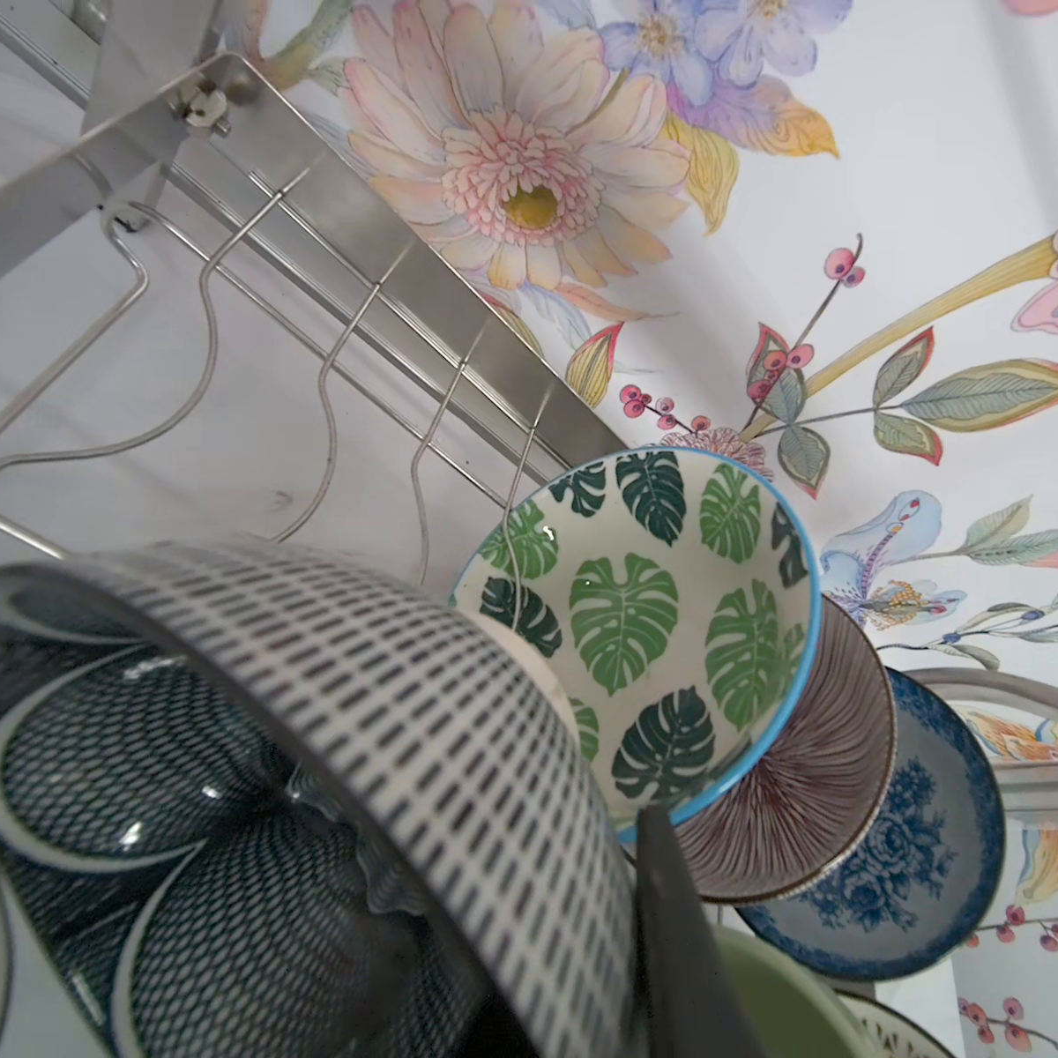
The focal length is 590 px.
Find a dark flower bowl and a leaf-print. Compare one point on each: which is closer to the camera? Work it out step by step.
Dark flower bowl: pixel (289, 805), depth ≈ 12.5 cm
Leaf-print: pixel (648, 622), depth ≈ 21.6 cm
Compare the depths: 12.5 < 21.6
Closer: dark flower bowl
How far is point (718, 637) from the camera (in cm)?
19.5
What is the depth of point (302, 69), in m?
0.23
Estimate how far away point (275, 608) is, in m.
0.06
